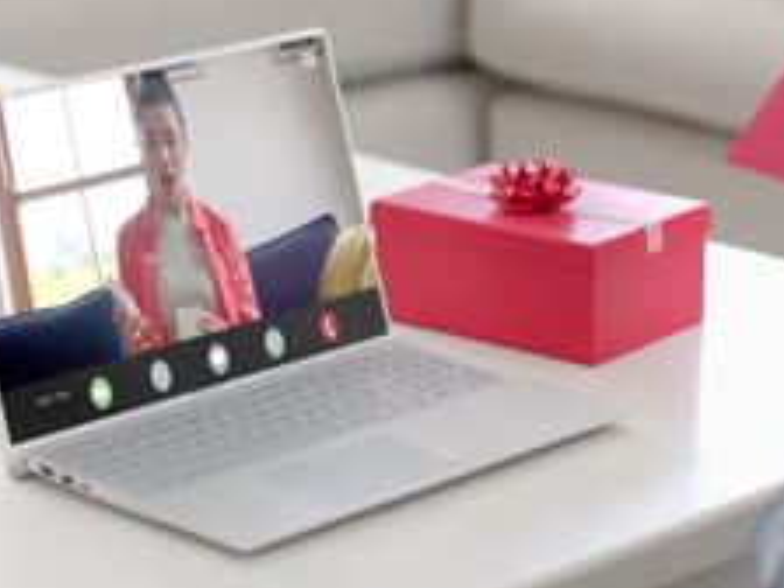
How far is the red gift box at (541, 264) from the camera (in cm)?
244.8
